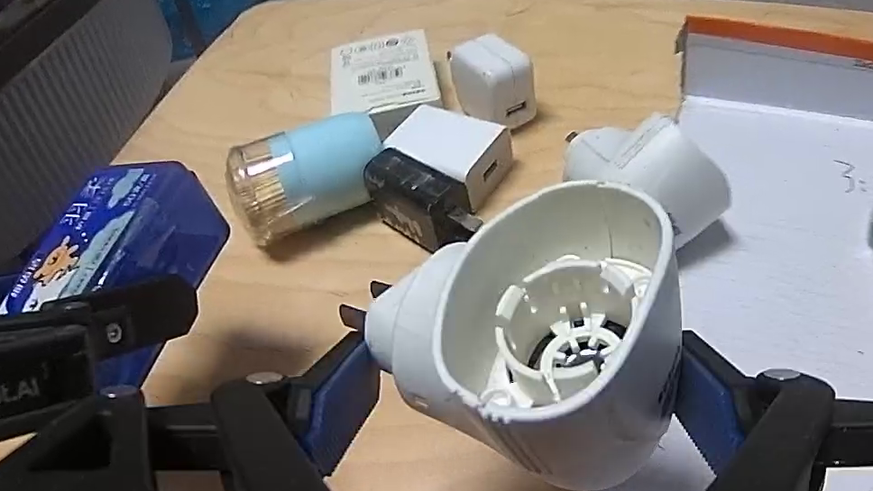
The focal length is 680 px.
The span of the small bottle at pixel (299,177) along its longest direction is 7 centimetres.
The small bottle at pixel (299,177) is approximately 4 centimetres in width.
The vector from the white charger at pixel (491,71) to the small bottle at pixel (299,177) has a length of 11 centimetres.
